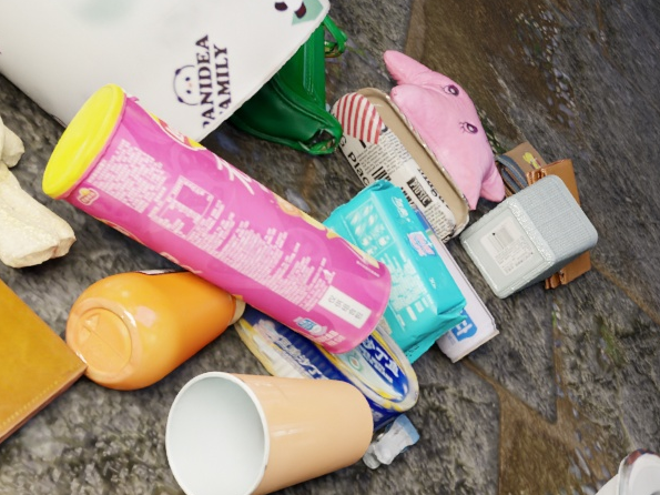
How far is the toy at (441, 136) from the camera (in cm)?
102.8
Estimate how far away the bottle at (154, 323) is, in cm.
63.1
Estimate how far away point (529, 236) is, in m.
0.990
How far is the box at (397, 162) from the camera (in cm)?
92.5
